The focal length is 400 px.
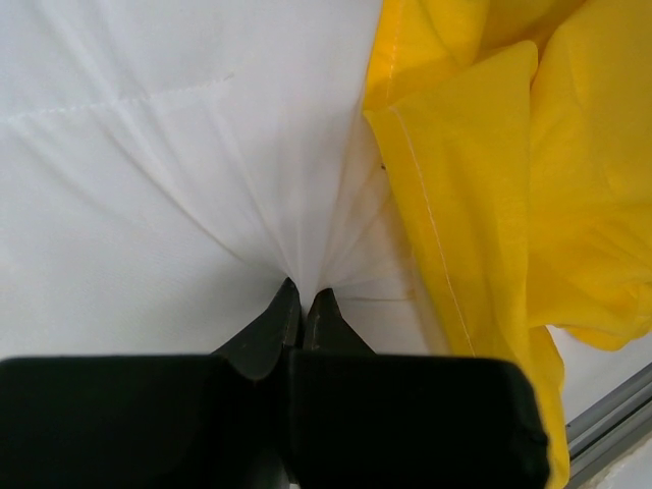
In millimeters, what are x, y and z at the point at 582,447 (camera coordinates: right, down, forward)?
(187, 146, 289)

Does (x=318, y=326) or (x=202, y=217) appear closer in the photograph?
(x=318, y=326)

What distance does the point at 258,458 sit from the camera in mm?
65

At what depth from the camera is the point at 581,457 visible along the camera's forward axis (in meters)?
0.288

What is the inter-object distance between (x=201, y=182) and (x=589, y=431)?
31.8 cm

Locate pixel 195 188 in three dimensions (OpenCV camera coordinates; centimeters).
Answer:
(-5.1, -2.3, 15.7)

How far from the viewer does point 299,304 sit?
12.5 cm

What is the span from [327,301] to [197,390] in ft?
0.281

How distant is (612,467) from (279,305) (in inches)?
12.31

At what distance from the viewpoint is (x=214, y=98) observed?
149 millimetres

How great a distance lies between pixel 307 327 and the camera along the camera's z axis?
114mm

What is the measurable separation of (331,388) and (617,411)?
356mm

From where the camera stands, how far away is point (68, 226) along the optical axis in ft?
0.418

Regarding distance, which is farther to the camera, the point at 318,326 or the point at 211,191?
the point at 211,191

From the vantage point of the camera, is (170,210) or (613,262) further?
(613,262)

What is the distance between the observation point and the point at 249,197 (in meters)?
0.163

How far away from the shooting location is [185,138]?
0.152m
